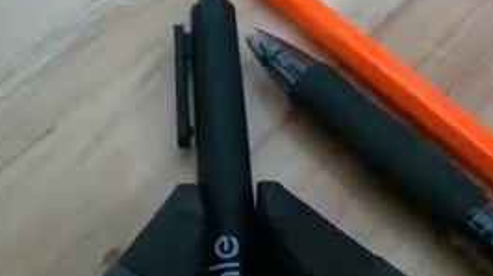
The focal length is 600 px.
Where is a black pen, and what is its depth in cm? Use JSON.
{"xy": [438, 193], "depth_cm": 10.2}
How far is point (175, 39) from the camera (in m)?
0.13
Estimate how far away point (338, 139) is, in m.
0.12
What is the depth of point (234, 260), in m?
0.09
